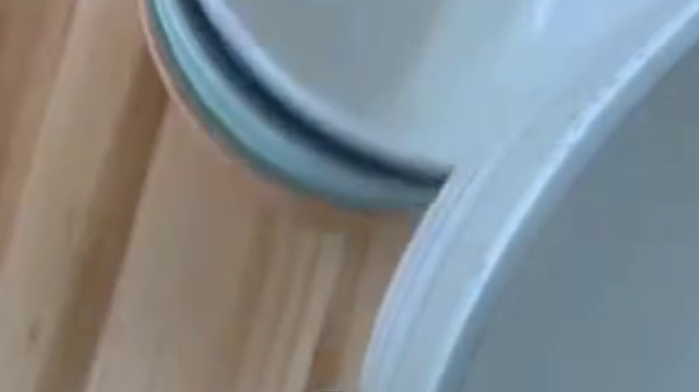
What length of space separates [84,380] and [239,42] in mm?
188

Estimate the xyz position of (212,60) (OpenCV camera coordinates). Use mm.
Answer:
(-33, -32, 195)

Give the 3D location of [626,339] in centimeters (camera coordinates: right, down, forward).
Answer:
(4.2, 2.2, 12.2)

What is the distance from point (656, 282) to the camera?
0.400ft

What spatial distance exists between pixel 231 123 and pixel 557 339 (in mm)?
119

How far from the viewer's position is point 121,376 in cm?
31.4

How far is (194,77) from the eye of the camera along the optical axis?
8.21 inches

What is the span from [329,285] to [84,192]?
0.11 m

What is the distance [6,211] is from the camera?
0.30m

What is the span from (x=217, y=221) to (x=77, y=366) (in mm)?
82

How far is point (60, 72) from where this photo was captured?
0.31 m

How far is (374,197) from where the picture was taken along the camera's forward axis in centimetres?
21.4

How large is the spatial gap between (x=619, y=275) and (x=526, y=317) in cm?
1.7

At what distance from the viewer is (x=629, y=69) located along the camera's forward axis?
0.08 metres

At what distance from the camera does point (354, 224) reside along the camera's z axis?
35.1cm

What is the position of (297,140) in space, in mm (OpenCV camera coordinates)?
(-13, -13, 197)

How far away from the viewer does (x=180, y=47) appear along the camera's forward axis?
0.687ft

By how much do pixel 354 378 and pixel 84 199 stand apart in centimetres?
13.9
